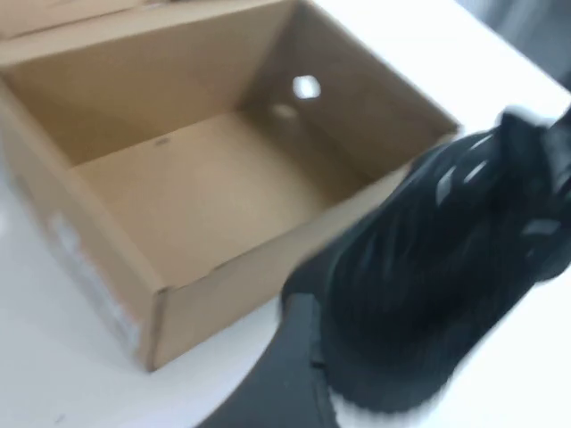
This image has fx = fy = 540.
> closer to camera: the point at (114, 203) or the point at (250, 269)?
The point at (250, 269).
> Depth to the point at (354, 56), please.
527 millimeters.
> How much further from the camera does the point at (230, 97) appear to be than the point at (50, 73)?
169 millimeters.
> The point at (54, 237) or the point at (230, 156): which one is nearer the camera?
The point at (54, 237).
